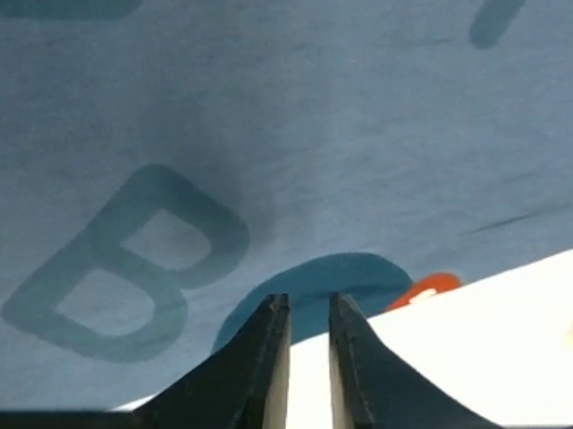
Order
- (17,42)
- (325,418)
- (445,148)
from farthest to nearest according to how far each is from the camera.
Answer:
(325,418) > (445,148) > (17,42)

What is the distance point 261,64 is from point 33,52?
43 mm

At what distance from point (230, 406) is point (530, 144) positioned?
0.128 m

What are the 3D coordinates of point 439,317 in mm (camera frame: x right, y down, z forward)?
(55, 37, 215)

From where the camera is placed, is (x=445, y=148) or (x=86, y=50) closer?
(x=86, y=50)

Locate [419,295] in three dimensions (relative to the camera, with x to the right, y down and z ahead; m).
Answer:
(0.044, 0.027, 0.202)

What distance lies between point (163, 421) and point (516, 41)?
0.120 m

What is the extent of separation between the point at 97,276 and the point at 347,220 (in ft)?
0.216

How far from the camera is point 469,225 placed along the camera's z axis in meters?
0.187

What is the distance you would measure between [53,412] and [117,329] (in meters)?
0.131

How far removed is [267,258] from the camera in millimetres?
164

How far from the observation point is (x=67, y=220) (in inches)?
5.26

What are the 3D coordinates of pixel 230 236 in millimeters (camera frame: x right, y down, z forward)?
(-14, 6, 154)

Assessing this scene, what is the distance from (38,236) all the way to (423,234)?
0.349 ft

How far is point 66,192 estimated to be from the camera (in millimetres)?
129

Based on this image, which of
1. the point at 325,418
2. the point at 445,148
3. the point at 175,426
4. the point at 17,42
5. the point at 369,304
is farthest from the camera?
the point at 325,418

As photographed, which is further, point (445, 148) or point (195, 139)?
point (445, 148)

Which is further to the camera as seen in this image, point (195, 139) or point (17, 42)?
point (195, 139)

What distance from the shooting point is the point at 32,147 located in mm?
120

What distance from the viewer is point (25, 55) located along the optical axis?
0.109 metres

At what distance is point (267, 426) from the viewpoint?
0.087 metres

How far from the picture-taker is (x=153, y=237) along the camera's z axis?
0.145 meters

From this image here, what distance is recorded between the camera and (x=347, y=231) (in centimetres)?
16.8
